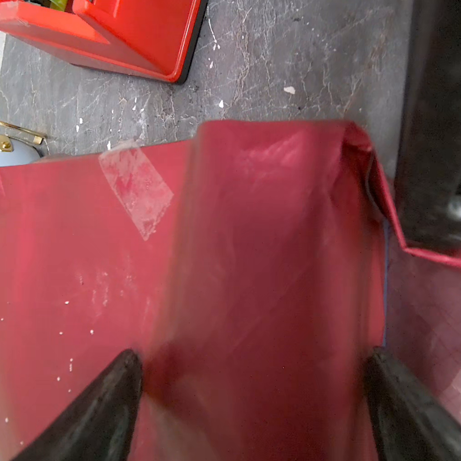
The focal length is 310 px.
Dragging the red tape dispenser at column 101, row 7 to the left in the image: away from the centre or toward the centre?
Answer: away from the centre
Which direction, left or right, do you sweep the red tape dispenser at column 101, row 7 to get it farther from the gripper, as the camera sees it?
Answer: left
